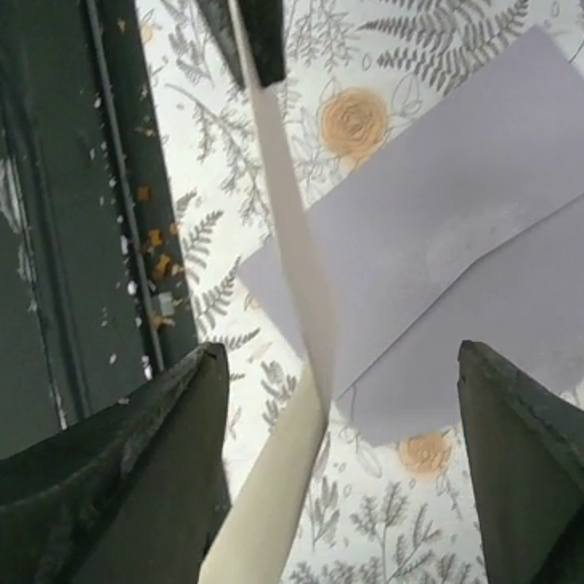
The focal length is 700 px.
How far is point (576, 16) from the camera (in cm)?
38.5
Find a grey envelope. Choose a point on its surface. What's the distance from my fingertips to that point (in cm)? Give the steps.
Where the fingertips would meet: at (341, 358), depth ~ 14.9 cm
Grey envelope: at (491, 231), depth ~ 38.6 cm
Ahead = object depth - fingertip depth = 38.6 - 14.9 = 23.7 cm
Right of the fingertips ~ 8.2 cm
Down from the fingertips ~ -4.1 cm
Distance = sqrt(ahead**2 + right**2 + down**2) = sqrt(23.7**2 + 8.2**2 + (-4.1)**2) = 25.4 cm
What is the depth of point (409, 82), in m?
0.395
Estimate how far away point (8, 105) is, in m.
0.420
